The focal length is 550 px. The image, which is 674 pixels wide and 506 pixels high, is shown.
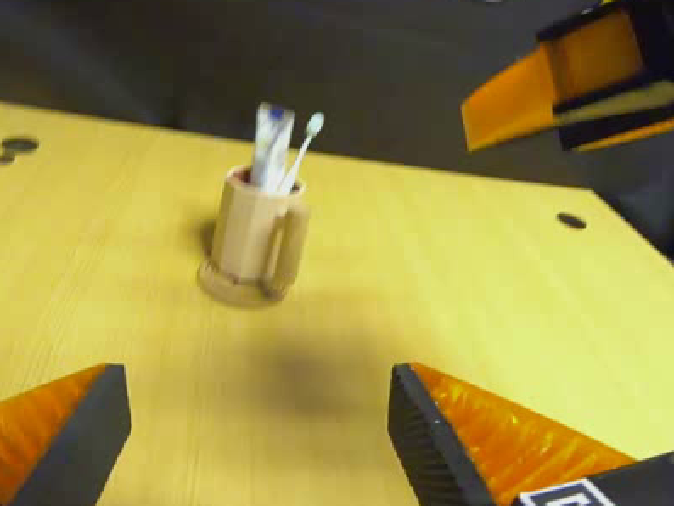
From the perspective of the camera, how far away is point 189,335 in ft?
1.46

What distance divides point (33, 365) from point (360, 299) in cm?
30.8

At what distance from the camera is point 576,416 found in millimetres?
419

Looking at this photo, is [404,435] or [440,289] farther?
[440,289]

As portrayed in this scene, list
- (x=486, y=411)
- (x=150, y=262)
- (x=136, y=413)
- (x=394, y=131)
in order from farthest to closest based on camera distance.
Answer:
(x=394, y=131) > (x=150, y=262) > (x=136, y=413) > (x=486, y=411)

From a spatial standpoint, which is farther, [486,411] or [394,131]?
[394,131]

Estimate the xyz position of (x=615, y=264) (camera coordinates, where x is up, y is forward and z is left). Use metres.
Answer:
(-0.037, 0.700, -0.391)

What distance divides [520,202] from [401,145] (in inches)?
8.57

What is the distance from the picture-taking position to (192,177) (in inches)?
26.57

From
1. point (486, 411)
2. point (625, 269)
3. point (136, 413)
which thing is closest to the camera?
point (486, 411)

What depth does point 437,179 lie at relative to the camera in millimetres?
836

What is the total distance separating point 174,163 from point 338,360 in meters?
0.40

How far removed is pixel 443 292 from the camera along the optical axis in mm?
563

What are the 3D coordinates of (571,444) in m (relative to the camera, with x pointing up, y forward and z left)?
(-0.054, 0.114, -0.055)

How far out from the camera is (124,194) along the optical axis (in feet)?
1.96

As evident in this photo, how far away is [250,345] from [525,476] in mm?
367

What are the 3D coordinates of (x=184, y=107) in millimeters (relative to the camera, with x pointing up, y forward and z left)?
(232, 728, 218)

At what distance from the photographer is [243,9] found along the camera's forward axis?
628 mm

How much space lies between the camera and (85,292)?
44.5 centimetres

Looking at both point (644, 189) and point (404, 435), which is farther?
point (644, 189)

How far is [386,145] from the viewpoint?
0.82m

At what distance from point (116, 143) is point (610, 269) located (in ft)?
2.33

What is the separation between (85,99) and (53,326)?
452 millimetres
